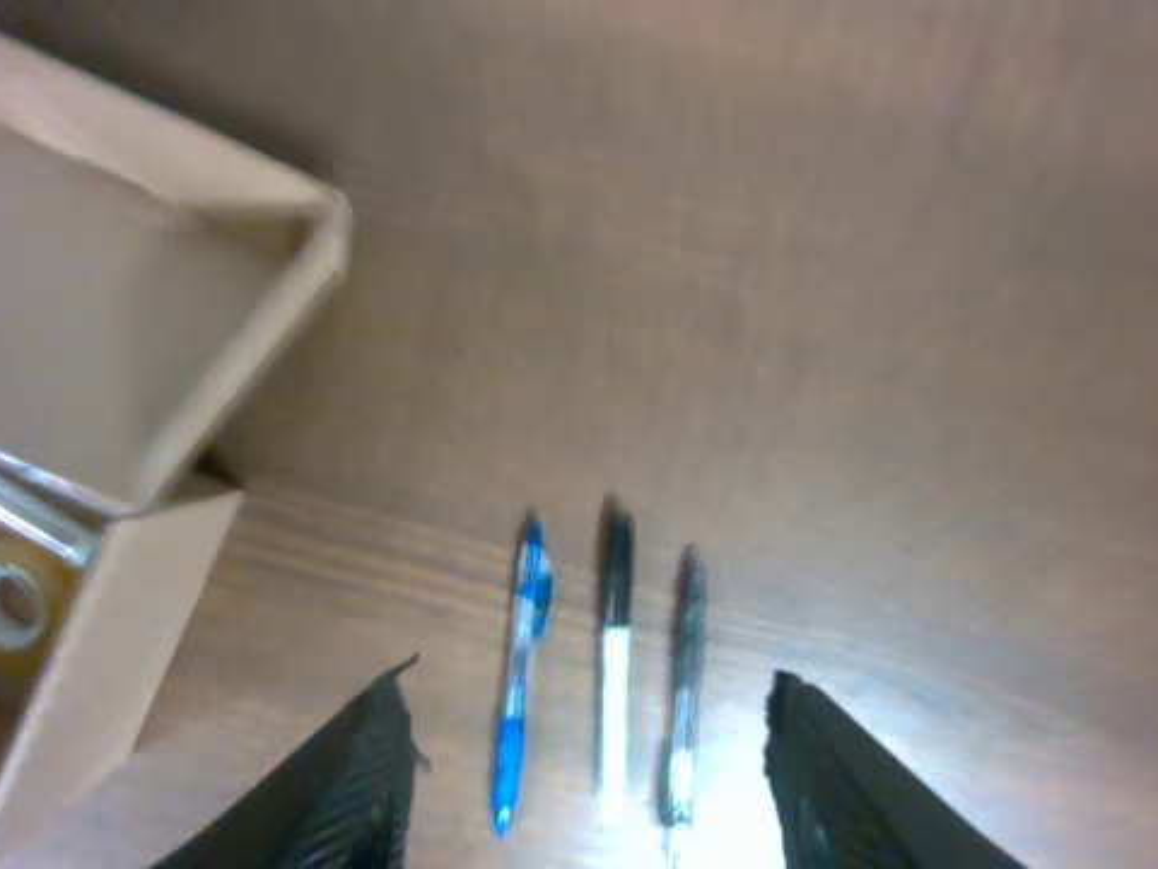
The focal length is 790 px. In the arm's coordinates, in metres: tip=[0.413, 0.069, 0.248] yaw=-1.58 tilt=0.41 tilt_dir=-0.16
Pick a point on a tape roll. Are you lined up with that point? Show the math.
Tape roll: pixel (6, 582)
Where the gripper would land: (561, 493)
Gap right in the picture ≈ -0.243 m
Gap up in the picture ≈ -0.038 m
Picture right, in the arm's axes = (cos(yaw), sin(yaw)) = (cos(-1.58), sin(-1.58)) = (-0.009, -1.000)
Picture up, in the arm's axes = (-sin(yaw), cos(yaw)) = (1.000, -0.009)
Move = gap right × picture right + gap up × picture up = -0.243 × (-0.009, -1.000) + (-0.038) × (1.000, -0.009) = (-0.036, 0.243) m
Target = tip + move = (0.413, 0.069) + (-0.036, 0.243) = (0.377, 0.312) m
Length of the move = √((-0.036)² + 0.243²) = 0.246 m
Lined up (within 0.02 m)? 0.246 ≥ 0.02, so no
